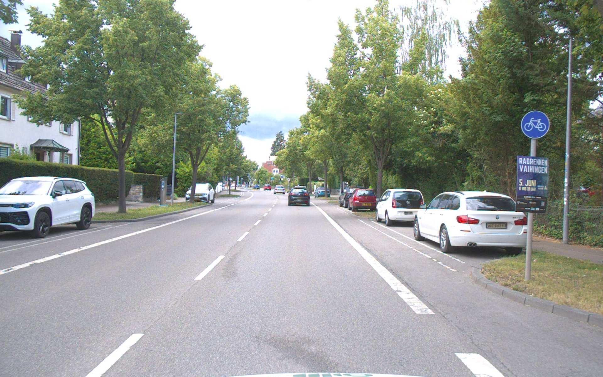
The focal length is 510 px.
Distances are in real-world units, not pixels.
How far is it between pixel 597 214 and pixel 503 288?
771 cm

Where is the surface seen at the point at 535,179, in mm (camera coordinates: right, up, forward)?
(7471, 187, 16505)

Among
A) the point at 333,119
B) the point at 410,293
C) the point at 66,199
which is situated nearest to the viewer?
the point at 410,293

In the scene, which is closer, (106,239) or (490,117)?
(106,239)

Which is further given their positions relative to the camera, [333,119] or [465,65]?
[333,119]

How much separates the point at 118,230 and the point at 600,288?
14502mm

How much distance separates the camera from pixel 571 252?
38.8 ft

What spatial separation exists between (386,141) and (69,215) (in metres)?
17.1

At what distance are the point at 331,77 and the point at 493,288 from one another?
19.1 metres

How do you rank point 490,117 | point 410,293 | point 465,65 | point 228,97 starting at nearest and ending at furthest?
1. point 410,293
2. point 490,117
3. point 465,65
4. point 228,97

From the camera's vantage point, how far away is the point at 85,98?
23849 mm

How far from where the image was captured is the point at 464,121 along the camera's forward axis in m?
18.8

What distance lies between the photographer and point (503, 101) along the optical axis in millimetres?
15825

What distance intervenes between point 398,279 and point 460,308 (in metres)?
2.12

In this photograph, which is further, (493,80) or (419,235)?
(493,80)

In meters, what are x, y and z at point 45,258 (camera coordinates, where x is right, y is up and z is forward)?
(-5.39, -1.44, 10.46)

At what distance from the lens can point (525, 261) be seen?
392 inches

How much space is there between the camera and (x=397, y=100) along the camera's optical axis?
2417cm

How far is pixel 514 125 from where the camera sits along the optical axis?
58.2 ft

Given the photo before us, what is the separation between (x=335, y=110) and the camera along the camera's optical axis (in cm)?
2583

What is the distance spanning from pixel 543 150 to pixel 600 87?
377 cm

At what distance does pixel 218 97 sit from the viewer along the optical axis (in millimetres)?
36929

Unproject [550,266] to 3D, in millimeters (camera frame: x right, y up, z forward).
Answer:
(4410, -1401, 9172)
